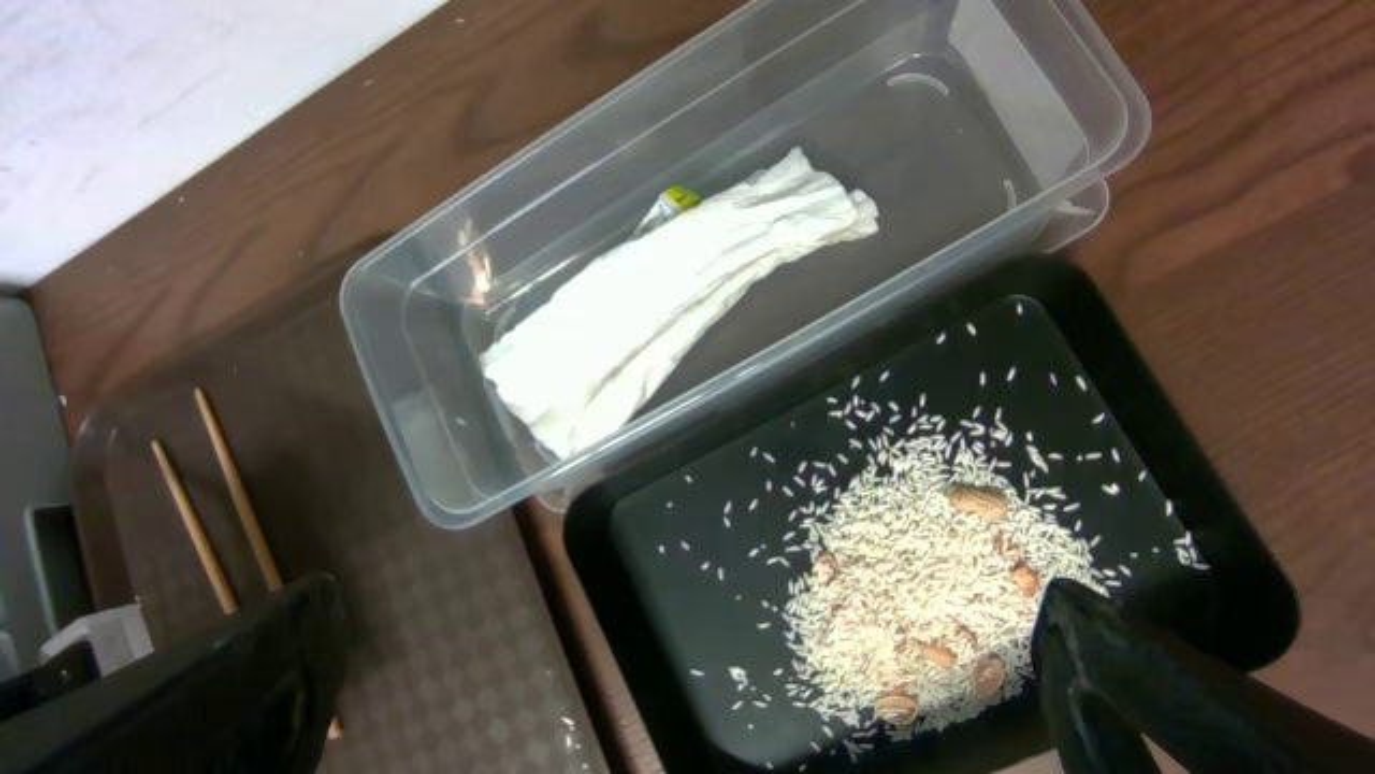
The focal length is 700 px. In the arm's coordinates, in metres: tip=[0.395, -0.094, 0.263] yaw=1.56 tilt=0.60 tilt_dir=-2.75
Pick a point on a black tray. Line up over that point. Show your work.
Black tray: at (679, 615)
Going straight down, the gripper lands at: (820, 517)
Gap right in the image ≈ -0.073 m
Gap up in the image ≈ -0.053 m
Image right, in the arm's axes = (cos(yaw), sin(yaw)) = (cos(1.56), sin(1.56)) = (0.011, 1.000)
Image up, in the arm's axes = (-sin(yaw), cos(yaw)) = (-1.000, 0.011)
Move = gap right × image right + gap up × image up = -0.073 × (0.011, 1.000) + (-0.053) × (-1.000, 0.011) = (0.052, -0.074) m
Goal = tip + move = (0.395, -0.094) + (0.052, -0.074) = (0.447, -0.168) m
Distance to move = √(0.052² + (-0.074)²) = 0.090 m
Already lined up (within 0.02 m)? 0.090 ≥ 0.02, so no
